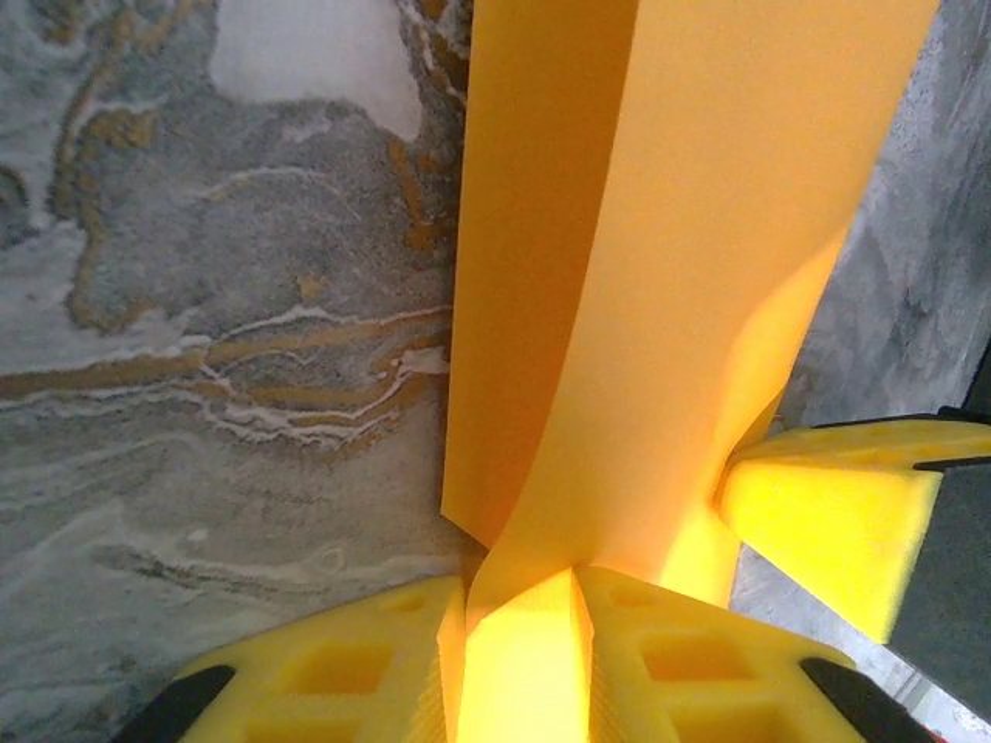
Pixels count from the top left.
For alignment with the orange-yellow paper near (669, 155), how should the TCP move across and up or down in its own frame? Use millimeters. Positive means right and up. 18, 64
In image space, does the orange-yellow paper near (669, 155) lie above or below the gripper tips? above
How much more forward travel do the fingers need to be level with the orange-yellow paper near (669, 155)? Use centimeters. 0.7
